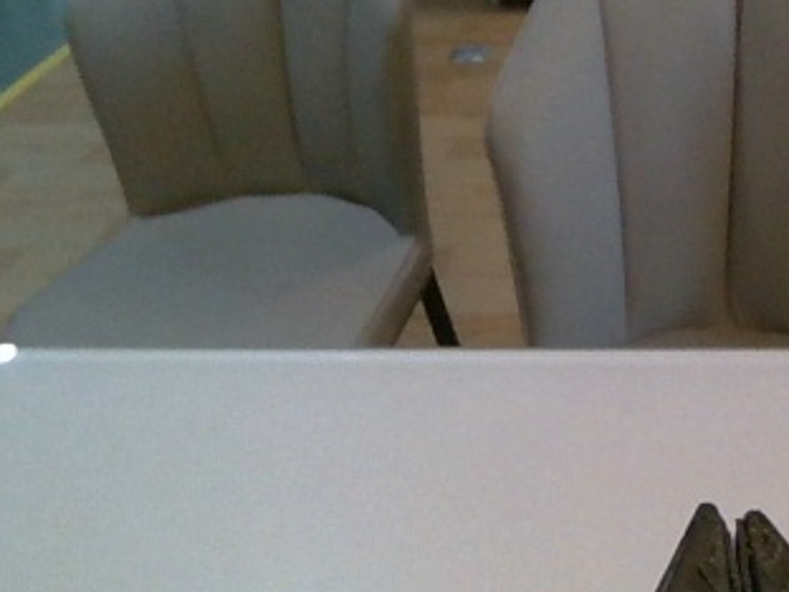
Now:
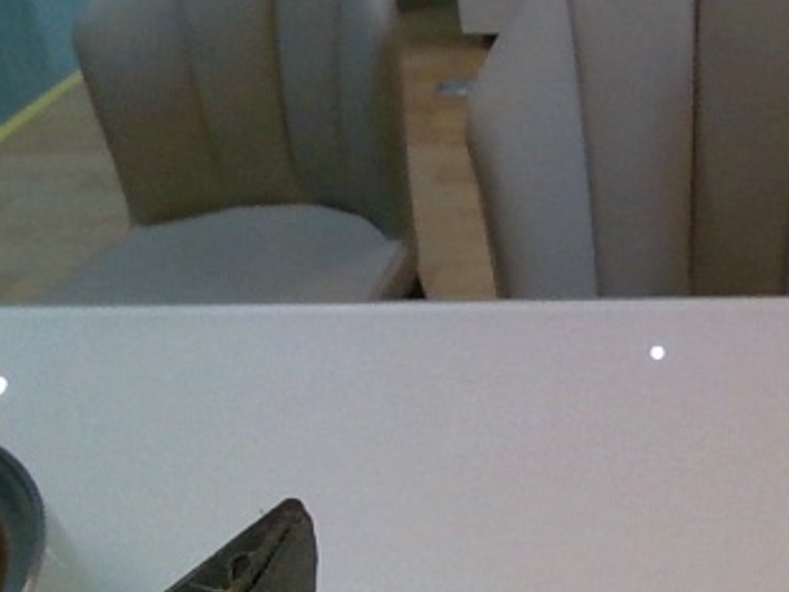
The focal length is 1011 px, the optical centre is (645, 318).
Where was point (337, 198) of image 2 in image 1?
[346, 189]
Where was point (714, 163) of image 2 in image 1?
[756, 168]
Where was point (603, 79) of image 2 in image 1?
[636, 77]
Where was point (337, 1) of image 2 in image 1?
out of view
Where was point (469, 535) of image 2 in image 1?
out of view
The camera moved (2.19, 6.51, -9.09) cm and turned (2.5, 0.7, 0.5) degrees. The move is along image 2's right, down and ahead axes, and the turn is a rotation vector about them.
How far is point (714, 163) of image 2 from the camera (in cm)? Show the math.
Match in image 1: (756, 168)
Lens distortion: small
Without the rotation = (756, 168) rotated by (-2.5, -0.7, -0.5) degrees = (742, 212)
Shift in y = 212 - 163 = 49 px
Pixels from centre = 212 - 318 = -106 px
Depth = (focal length × move down - pixels from centre × move ahead) / shift = (1011 × 6.51 - (-106) × (-9.09)) / 49 = (6581.61 - 963.54) / 49 = 5618.07 / 49 = 114.7 cm
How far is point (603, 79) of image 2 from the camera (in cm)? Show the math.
Match in image 1: (636, 77)
Lens distortion: small
Without the rotation = (636, 77) rotated by (-2.5, -0.7, -0.5) degrees = (622, 123)
Shift in y = 123 - 79 = 44 px
Pixels from centre = 123 - 318 = -195 px
Depth = (focal length × move down - pixels from centre × move ahead) / shift = (1011 × 6.51 - (-195) × (-9.09)) / 44 = (6581.61 - 1772.55) / 44 = 4809.06 / 44 = 109.3 cm
